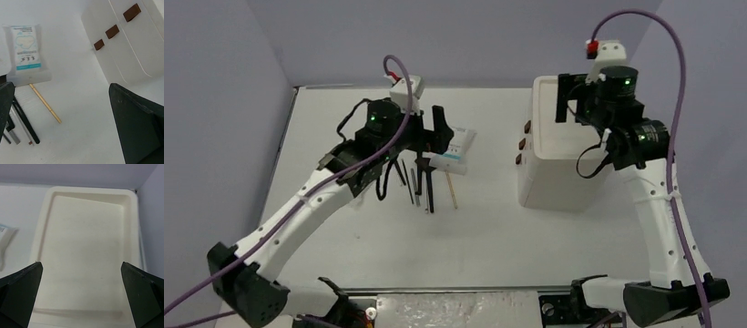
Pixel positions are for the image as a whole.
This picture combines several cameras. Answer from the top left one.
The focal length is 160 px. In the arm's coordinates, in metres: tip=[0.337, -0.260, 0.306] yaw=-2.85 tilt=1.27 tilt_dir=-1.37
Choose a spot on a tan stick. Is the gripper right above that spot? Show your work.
Tan stick: at (45, 103)
Where the gripper would land: (32, 114)
Gap right in the picture ≈ 0.029 m
Gap up in the picture ≈ 0.027 m
Picture right, in the arm's axes = (cos(yaw), sin(yaw)) = (cos(-2.85), sin(-2.85)) = (-0.958, -0.287)
Picture up, in the arm's axes = (-sin(yaw), cos(yaw)) = (0.287, -0.958)
Move = gap right × picture right + gap up × picture up = 0.029 × (-0.958, -0.287) + 0.027 × (0.287, -0.958) = (-0.020, -0.034) m
Target = tip + move = (0.337, -0.260) + (-0.020, -0.034) = (0.317, -0.294) m
Length of the move = √((-0.020)² + (-0.034)²) = 0.039 m
Lined up (within 0.02 m)? 0.039 ≥ 0.02, so no
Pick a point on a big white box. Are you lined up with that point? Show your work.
Big white box: at (143, 48)
Where the gripper would land: (32, 114)
Gap right in the picture ≈ 0.220 m
Gap up in the picture ≈ 0.135 m
Picture right, in the arm's axes = (cos(yaw), sin(yaw)) = (cos(-2.85), sin(-2.85)) = (-0.958, -0.287)
Picture up, in the arm's axes = (-sin(yaw), cos(yaw)) = (0.287, -0.958)
Move = gap right × picture right + gap up × picture up = 0.220 × (-0.958, -0.287) + 0.135 × (0.287, -0.958) = (-0.172, -0.192) m
Target = tip + move = (0.337, -0.260) + (-0.172, -0.192) = (0.165, -0.452) m
Length of the move = √((-0.172)² + (-0.192)²) = 0.258 m
Lined up (within 0.02 m)? 0.258 ≥ 0.02, so no
